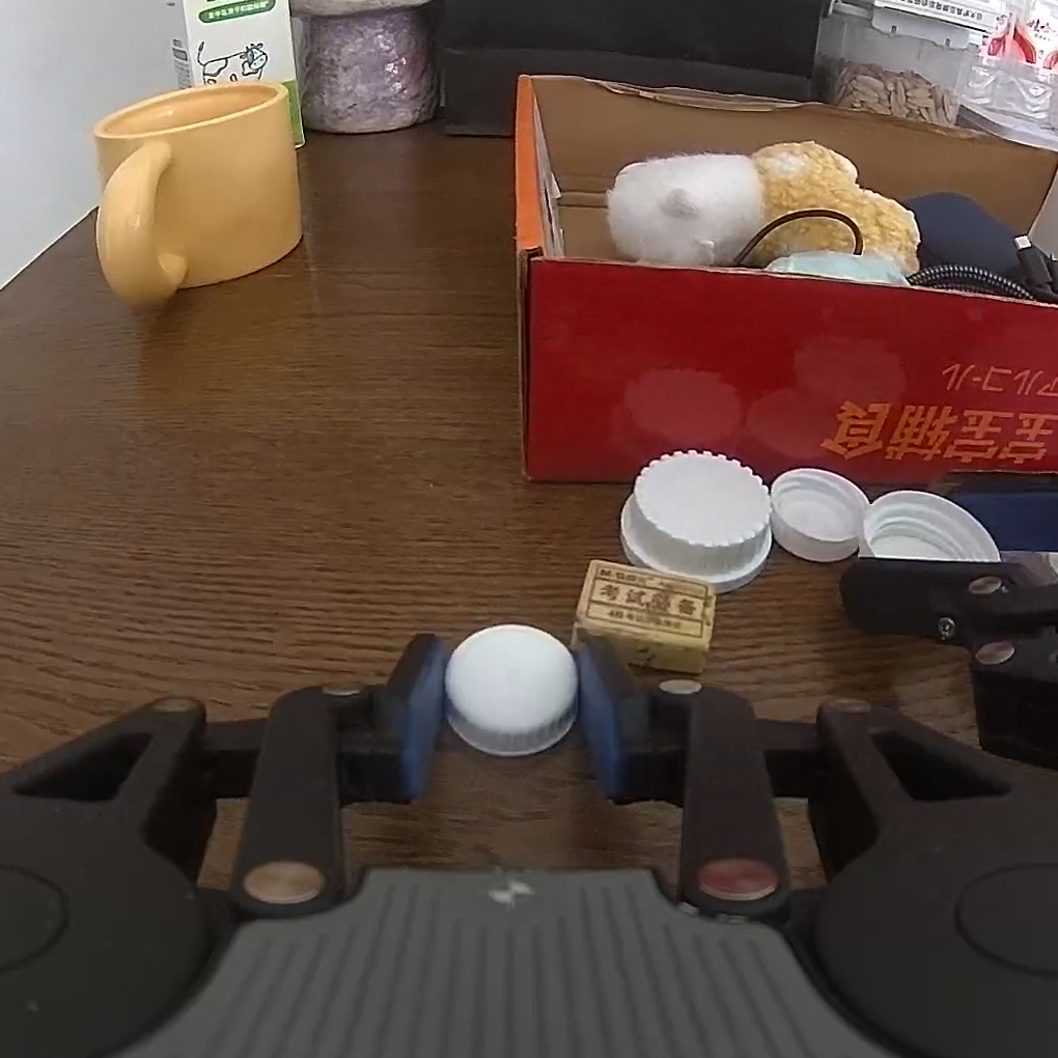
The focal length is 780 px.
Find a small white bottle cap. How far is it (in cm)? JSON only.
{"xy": [511, 687], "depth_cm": 14.0}
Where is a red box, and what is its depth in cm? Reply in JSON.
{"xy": [829, 386], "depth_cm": 19.7}
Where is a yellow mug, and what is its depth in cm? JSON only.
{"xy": [202, 192], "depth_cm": 29.8}
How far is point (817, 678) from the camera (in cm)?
17.0
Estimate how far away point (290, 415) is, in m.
0.25
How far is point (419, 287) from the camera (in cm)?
32.3
